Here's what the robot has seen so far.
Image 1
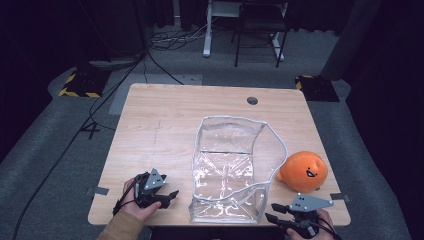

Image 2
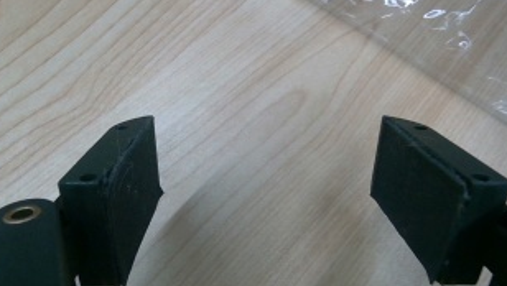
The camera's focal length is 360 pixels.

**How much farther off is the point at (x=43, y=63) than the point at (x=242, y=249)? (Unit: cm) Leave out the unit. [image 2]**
3.2

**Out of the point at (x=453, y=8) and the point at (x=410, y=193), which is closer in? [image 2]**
point at (x=410, y=193)

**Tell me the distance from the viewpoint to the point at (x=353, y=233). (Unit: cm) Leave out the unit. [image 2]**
11.3

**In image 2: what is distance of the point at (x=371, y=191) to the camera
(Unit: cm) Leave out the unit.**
11.7

